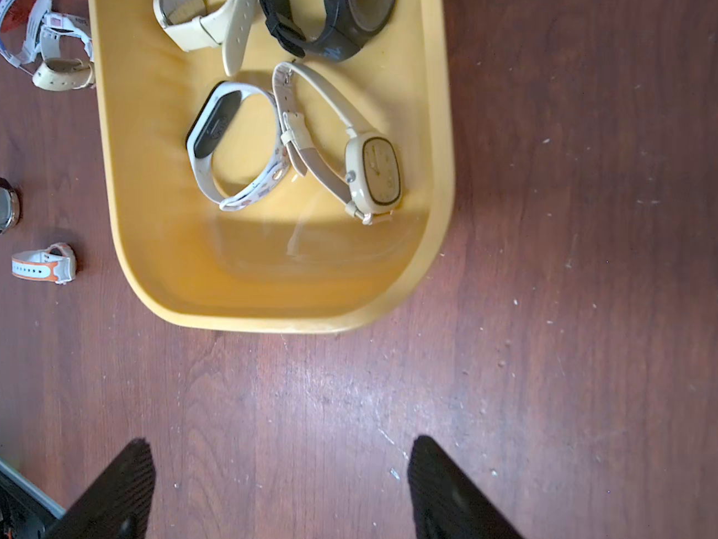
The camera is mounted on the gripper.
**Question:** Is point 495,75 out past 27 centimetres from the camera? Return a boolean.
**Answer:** false

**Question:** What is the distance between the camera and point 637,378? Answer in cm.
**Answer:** about 16.6 centimetres

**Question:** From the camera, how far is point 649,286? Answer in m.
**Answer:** about 0.161 metres

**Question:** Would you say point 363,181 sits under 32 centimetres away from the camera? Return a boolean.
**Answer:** true

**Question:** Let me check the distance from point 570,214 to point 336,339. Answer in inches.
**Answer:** about 4.6 inches

